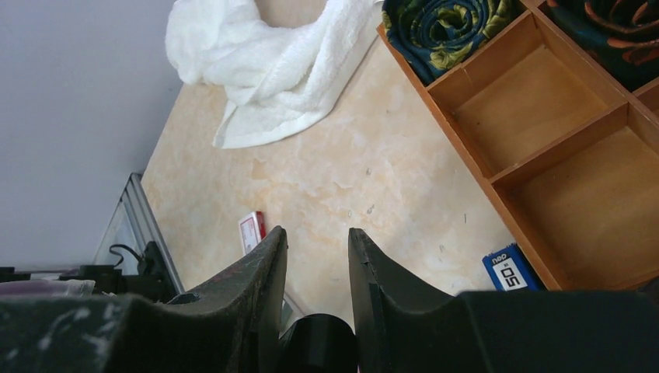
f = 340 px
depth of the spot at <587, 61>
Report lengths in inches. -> Somewhere near 7.6 inches.
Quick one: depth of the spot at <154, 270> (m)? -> Looks like 0.583 meters.
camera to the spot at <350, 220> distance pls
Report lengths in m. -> Maybe 0.342 meters.
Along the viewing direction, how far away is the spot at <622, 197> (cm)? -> About 20.6 centimeters.
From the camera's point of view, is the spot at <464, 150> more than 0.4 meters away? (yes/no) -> No.
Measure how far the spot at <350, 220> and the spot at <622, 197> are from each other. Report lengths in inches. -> Somewhere around 8.3 inches.
